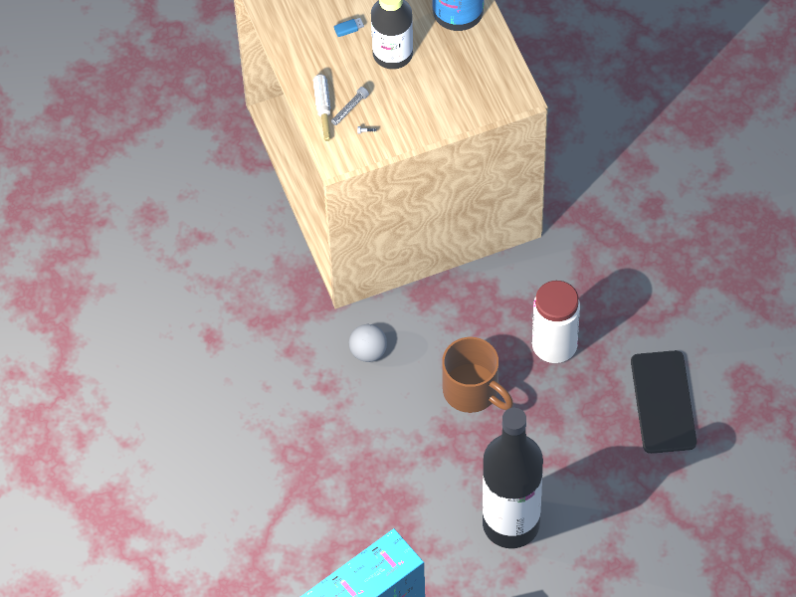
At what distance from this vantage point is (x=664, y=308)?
165.80 inches

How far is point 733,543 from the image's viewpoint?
13.243 feet

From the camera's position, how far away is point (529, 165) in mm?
4093

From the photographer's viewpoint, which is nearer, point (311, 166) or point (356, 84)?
point (356, 84)

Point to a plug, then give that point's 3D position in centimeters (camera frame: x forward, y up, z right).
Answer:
[348,27], at (404.8, 35.7, -6.5)

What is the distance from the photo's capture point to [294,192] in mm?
4304

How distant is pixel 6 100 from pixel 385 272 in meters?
0.633

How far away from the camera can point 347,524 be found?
13.322 feet

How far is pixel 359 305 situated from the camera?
13.854 ft

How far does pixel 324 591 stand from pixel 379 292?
0.643 metres

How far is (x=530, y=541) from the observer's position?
404.3cm

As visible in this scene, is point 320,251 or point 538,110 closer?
point 538,110

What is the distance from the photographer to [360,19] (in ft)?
13.311

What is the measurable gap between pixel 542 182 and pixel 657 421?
356mm

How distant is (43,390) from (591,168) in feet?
2.718

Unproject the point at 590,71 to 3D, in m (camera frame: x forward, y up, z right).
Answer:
(4.405, 0.326, 0.276)

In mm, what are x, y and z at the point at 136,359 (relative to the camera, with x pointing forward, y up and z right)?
(4188, -83, -356)

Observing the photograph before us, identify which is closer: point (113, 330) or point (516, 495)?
point (516, 495)

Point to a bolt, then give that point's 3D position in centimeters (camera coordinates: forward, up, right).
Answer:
(350,104), at (398.7, 25.1, -6.1)
